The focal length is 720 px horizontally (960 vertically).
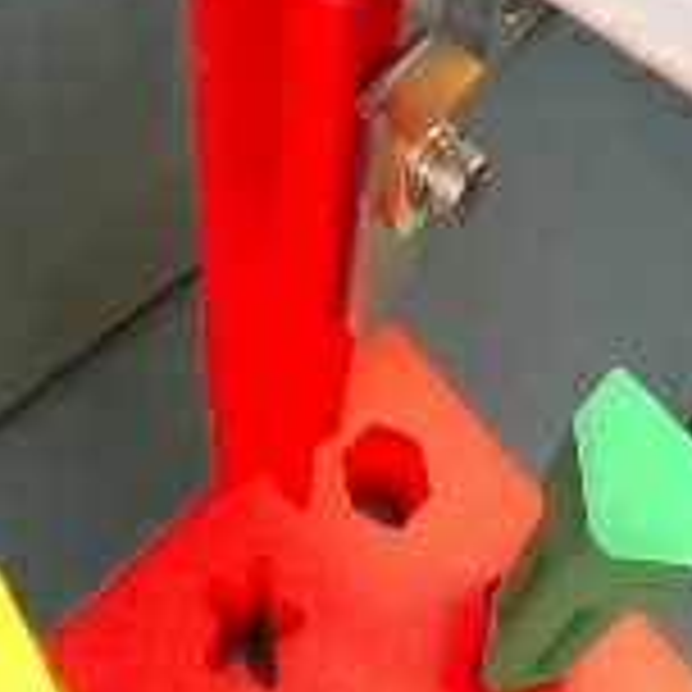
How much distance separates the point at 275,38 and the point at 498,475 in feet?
0.68

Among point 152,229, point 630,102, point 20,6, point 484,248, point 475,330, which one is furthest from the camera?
point 630,102

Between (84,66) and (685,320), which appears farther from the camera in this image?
(685,320)

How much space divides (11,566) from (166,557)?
3.57 inches

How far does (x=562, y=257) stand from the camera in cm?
42.2

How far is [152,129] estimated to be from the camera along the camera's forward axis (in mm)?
358

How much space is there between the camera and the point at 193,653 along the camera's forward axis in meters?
0.25

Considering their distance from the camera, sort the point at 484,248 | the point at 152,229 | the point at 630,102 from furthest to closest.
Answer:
the point at 630,102, the point at 484,248, the point at 152,229

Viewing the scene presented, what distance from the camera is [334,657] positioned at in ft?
0.83

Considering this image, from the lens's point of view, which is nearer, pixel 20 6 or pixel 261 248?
pixel 261 248

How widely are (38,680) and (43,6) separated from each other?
0.855 feet

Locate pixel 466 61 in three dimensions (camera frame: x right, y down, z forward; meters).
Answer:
(0.019, -0.035, 0.120)

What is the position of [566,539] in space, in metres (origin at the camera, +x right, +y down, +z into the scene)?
(0.056, 0.037, 0.186)

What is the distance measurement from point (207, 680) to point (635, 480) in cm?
14.8

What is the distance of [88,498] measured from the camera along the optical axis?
12.60 inches

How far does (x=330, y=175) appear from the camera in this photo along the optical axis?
12.2 centimetres

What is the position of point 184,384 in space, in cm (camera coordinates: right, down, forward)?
(-8.2, 1.5, 35.3)

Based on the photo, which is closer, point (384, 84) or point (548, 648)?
point (384, 84)

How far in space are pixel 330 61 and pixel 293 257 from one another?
3.3 cm

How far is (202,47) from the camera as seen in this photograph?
4.46 inches

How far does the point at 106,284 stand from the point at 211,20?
261 mm

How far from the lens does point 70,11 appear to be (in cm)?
32.9

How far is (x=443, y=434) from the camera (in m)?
0.30
